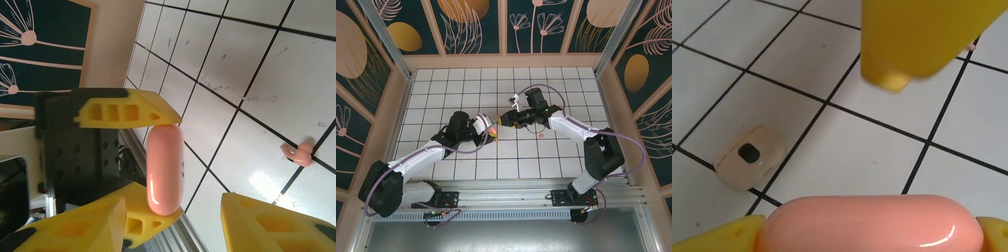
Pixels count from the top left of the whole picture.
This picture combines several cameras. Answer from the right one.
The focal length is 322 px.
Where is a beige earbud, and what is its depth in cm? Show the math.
Pixel: (749, 158)
Opposite edges: (724, 183), (776, 132)
Size in the image = √((776 - 724)² + (183 - 132)²) = 73 px
Physical size ≈ 5.5 cm
Distance = focal length × physical size / size in the image = 322 × 5.5 / 73 = 24.3 cm
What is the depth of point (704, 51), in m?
0.355
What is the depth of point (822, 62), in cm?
32.8
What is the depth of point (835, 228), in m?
0.075
